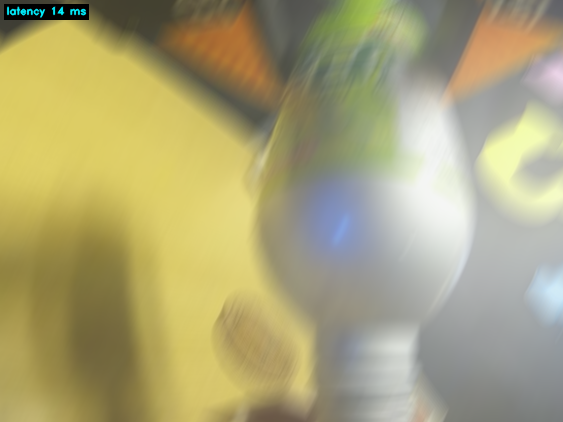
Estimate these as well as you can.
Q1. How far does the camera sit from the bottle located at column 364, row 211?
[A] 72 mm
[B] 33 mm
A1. A

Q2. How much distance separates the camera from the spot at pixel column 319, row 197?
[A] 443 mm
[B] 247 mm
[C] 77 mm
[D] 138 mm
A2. C

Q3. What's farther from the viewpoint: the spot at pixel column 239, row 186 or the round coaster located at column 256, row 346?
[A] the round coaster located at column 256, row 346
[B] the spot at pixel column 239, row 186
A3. B

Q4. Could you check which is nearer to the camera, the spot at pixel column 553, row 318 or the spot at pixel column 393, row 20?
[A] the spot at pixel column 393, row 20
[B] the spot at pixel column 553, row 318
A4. A

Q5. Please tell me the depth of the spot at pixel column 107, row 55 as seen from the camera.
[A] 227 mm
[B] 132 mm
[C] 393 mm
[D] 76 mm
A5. C

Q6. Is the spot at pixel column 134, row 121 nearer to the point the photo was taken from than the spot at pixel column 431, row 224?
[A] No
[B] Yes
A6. A

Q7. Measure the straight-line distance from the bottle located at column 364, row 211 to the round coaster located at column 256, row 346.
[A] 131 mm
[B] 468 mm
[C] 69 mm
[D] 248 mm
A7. D

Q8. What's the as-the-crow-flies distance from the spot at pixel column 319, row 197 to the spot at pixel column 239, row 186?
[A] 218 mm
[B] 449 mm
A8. B

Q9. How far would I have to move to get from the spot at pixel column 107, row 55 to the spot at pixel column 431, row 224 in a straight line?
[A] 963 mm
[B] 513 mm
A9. B

